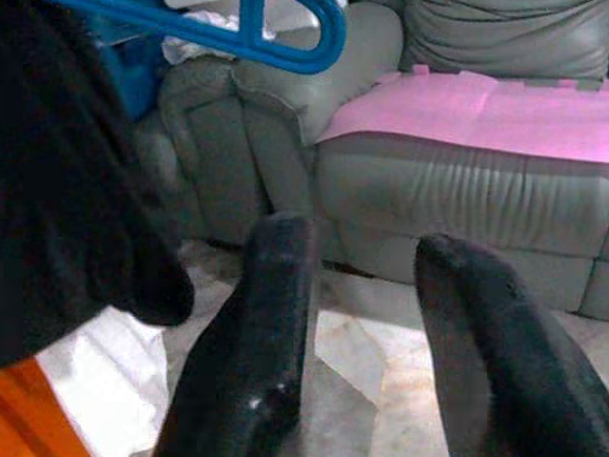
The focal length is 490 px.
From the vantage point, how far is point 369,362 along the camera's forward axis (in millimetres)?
1030

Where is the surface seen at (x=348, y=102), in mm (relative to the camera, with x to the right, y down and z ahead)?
(95, -272, 1039)

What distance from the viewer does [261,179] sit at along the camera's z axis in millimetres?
1163

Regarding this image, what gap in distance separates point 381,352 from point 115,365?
53.3cm

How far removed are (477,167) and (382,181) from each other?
177 mm

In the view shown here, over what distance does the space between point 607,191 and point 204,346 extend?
34.44 inches

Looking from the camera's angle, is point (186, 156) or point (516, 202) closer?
point (516, 202)

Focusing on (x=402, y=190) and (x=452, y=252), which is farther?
(x=402, y=190)

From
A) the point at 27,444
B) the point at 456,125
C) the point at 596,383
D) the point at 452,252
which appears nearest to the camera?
the point at 596,383

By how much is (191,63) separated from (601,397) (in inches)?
44.01

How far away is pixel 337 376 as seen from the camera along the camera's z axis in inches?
40.04

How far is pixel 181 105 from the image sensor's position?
110.5 cm

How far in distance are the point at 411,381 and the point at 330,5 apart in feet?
2.937

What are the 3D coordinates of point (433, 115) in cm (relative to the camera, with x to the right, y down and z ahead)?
(25.6, -22.5, 95.1)

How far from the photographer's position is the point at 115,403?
76.2 centimetres

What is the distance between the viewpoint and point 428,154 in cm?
87.8

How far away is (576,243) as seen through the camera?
83.1cm

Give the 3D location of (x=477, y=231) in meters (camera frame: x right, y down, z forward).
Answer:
(0.324, 0.006, 0.892)

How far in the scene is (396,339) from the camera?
41.92 inches

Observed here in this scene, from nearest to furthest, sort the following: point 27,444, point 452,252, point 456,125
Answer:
point 452,252, point 27,444, point 456,125

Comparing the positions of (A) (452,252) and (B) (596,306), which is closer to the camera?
(A) (452,252)

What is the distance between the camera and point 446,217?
2.942 feet

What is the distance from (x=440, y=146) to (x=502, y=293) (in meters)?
0.845
